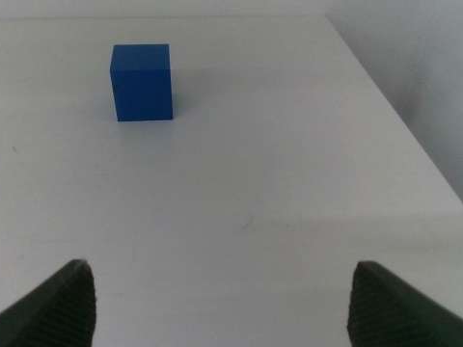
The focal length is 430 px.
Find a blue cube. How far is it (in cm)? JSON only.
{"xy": [142, 82], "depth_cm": 37.1}
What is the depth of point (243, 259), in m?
0.270
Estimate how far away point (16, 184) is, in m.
0.327
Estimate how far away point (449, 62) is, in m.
0.534
